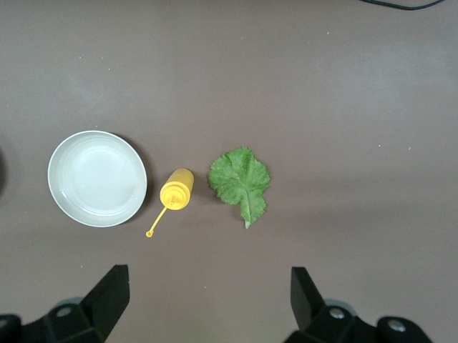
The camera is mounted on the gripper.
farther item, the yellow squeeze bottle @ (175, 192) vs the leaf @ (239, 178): the leaf
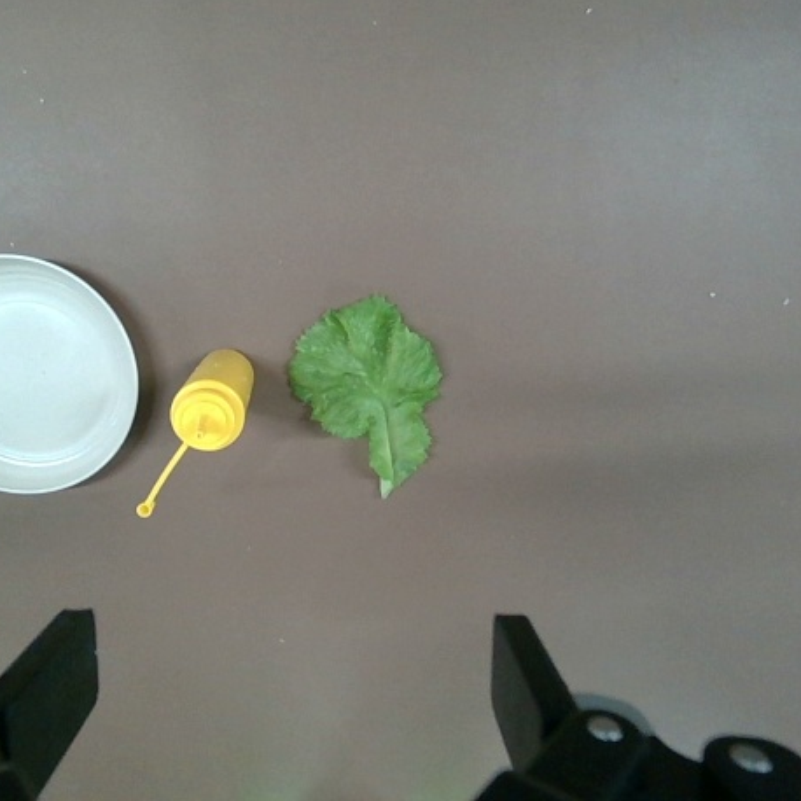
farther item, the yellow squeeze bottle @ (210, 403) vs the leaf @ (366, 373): the leaf
